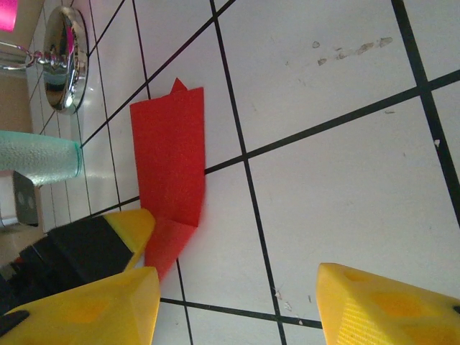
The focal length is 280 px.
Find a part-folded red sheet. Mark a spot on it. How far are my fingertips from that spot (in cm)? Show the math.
Where the fingertips would meet: pixel (236, 280), depth ≈ 9.3 cm
Part-folded red sheet: pixel (168, 122), depth ≈ 24.0 cm
Forward = object depth − fingertip depth = 24.0 − 9.3 = 14.7 cm
Right of the fingertips ≈ -5.4 cm
Down from the fingertips ≈ -7.9 cm
Distance = √(forward² + right² + down²) = √(14.7² + (-5.4)² + (-7.9)²) = 17.5 cm
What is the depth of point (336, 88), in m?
0.14
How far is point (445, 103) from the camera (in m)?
0.11
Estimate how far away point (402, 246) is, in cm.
12.0
